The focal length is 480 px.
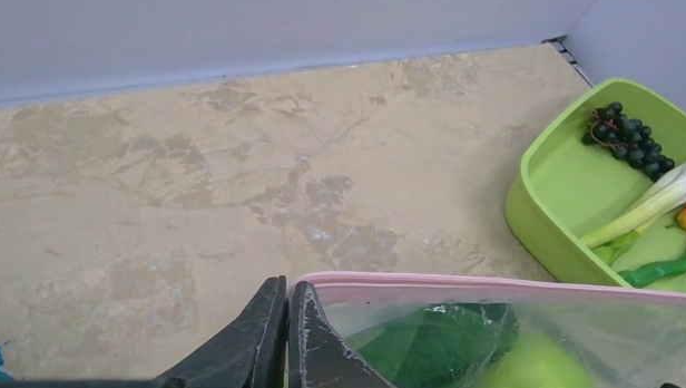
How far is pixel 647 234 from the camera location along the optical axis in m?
0.646

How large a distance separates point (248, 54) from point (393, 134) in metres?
0.213

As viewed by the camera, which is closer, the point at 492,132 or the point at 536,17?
the point at 492,132

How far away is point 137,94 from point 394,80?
34.8 cm

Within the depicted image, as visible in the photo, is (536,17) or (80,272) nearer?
(80,272)

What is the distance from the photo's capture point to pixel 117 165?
49.1 centimetres

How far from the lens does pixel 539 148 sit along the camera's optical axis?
0.588 meters

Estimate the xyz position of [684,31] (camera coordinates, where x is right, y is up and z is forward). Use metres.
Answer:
(0.517, 0.246, 0.766)

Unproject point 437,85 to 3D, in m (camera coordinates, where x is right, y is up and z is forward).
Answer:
(0.136, 0.158, 0.715)

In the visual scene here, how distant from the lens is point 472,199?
0.604 metres

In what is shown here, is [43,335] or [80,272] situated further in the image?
[80,272]

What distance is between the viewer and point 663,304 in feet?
0.728

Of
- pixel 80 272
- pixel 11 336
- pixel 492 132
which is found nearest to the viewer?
pixel 11 336

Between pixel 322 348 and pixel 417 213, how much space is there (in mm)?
486

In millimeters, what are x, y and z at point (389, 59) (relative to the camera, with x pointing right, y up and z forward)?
(67, 197, 721)

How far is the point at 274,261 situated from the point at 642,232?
0.458m

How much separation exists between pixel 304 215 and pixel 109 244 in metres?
0.198

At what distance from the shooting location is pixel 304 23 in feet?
2.027

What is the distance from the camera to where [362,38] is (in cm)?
68.6

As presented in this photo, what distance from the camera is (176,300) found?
428 millimetres

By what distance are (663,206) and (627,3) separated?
0.391 m

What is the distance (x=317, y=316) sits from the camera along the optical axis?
0.355 ft

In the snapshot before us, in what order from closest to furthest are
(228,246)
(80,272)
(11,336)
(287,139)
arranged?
(11,336) → (80,272) → (228,246) → (287,139)
